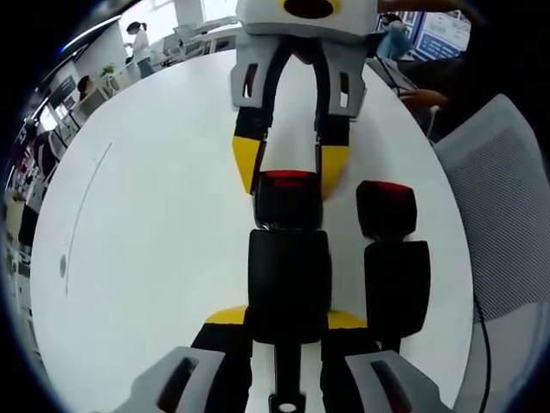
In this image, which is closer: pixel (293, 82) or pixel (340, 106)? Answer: Going with pixel (340, 106).
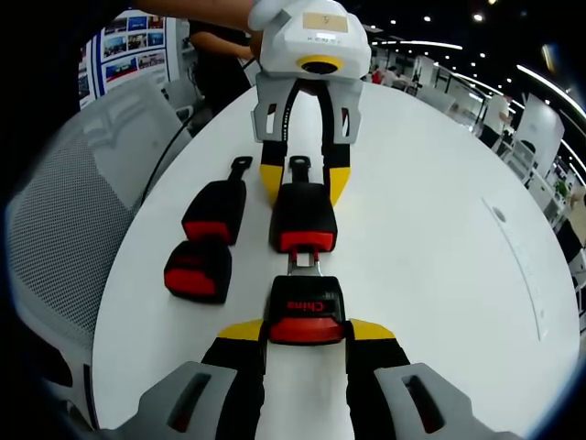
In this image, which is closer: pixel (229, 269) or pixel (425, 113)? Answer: Going with pixel (229, 269).
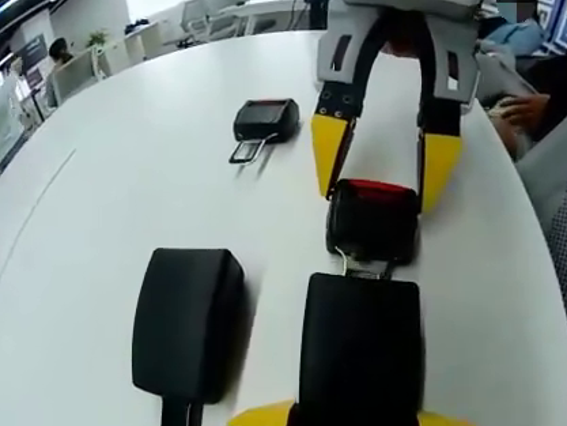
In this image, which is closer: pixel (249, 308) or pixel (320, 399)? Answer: Going with pixel (320, 399).
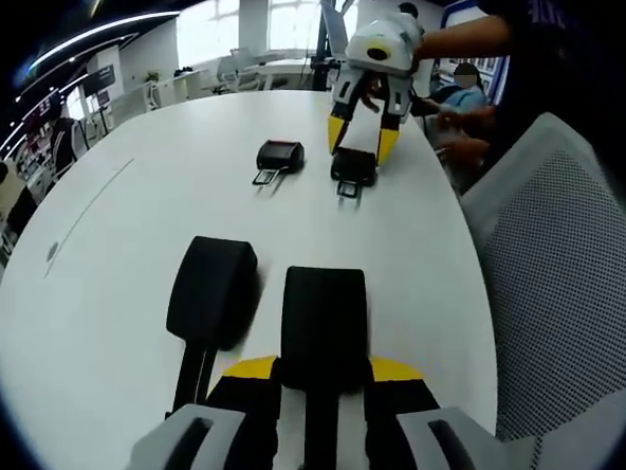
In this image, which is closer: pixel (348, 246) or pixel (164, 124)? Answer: Going with pixel (348, 246).
